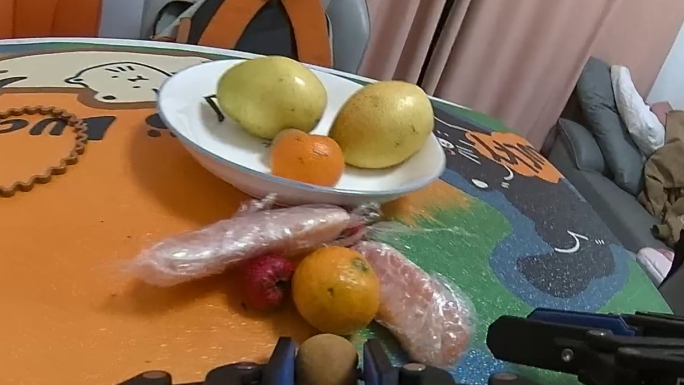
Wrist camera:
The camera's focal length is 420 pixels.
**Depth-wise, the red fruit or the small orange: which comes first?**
The red fruit

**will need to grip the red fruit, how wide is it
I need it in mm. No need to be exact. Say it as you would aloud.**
Twenty-two millimetres

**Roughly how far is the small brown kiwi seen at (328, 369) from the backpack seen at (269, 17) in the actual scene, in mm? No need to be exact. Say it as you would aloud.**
Seven hundred forty-one millimetres

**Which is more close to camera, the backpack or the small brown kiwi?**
The small brown kiwi

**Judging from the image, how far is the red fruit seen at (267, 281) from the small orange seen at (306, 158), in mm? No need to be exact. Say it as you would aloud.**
Eighty-four millimetres

